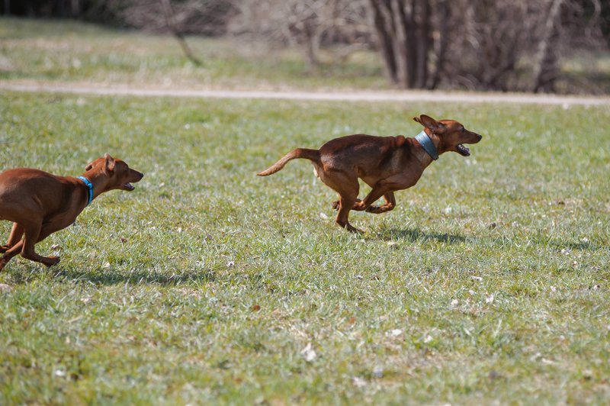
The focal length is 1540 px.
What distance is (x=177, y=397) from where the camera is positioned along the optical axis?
848 centimetres

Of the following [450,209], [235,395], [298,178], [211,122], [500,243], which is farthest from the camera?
[211,122]

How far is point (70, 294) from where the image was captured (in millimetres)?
11102

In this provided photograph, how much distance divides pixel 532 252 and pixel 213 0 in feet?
136

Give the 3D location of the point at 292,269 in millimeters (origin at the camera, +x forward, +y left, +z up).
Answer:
(12781, 105, -549)

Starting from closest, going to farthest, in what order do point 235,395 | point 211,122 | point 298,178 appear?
point 235,395, point 298,178, point 211,122

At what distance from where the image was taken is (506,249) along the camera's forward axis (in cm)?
1434

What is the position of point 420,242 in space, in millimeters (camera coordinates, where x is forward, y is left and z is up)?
(14648, -1102, -375)

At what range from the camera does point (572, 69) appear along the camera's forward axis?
48875mm

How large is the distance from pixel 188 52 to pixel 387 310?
1796 inches

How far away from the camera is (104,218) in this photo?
1569 cm

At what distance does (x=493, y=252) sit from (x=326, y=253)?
62.7 inches

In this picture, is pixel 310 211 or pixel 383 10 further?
pixel 383 10

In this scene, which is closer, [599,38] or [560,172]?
[560,172]

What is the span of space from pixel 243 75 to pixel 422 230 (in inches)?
1308

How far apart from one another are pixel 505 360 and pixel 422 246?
494 centimetres

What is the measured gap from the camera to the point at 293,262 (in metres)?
13.1

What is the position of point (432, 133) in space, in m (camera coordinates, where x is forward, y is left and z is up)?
(15.09, -1.25, 0.68)

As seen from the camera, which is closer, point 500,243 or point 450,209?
point 500,243

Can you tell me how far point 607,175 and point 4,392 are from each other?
14.5 meters

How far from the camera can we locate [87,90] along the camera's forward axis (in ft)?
115

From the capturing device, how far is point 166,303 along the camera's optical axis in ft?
36.5

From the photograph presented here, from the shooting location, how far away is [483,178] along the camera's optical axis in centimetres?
2109
